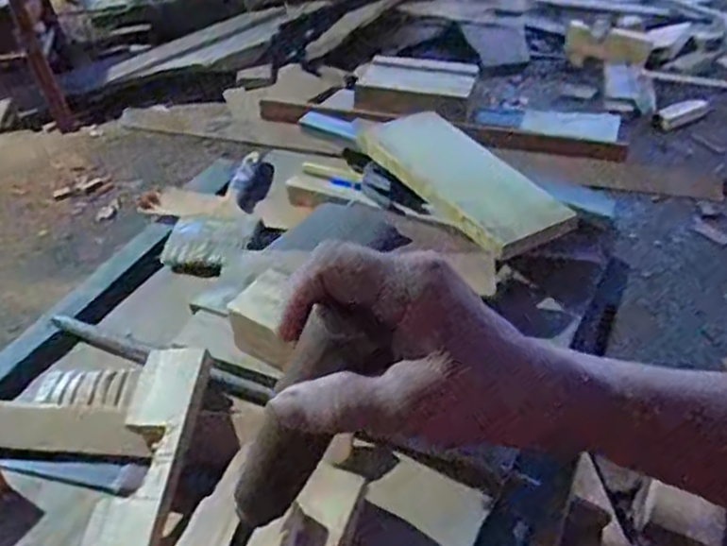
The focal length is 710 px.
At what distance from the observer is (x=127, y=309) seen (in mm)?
738

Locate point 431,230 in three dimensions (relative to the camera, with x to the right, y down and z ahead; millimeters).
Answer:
(70, -45, 744)

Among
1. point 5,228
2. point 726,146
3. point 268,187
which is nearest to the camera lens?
point 268,187

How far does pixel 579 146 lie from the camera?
2.859 ft

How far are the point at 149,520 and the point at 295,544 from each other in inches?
4.41

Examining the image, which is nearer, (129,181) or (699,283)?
(699,283)

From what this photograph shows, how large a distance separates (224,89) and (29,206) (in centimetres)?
85.2

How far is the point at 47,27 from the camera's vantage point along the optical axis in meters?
2.537

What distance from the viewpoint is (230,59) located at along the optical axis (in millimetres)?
2678

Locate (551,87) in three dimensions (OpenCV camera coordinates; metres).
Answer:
(0.685, -0.674, 2.591)

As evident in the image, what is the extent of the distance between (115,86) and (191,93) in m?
0.270

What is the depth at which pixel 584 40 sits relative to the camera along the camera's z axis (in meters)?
2.695

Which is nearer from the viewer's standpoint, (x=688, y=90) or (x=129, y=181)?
(x=129, y=181)

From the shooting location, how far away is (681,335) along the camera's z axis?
5.459 ft

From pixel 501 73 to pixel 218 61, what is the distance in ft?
3.480

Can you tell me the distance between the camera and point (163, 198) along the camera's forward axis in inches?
34.10

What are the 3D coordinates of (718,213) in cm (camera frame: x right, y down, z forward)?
(96.6, -16.1, 194.1)

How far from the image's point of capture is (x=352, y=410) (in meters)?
0.264

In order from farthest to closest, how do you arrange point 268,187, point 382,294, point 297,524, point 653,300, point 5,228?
point 5,228, point 653,300, point 268,187, point 297,524, point 382,294

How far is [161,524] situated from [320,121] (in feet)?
1.740

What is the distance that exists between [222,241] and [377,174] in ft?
0.618

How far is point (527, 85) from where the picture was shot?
2632mm

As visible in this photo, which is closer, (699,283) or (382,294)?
(382,294)
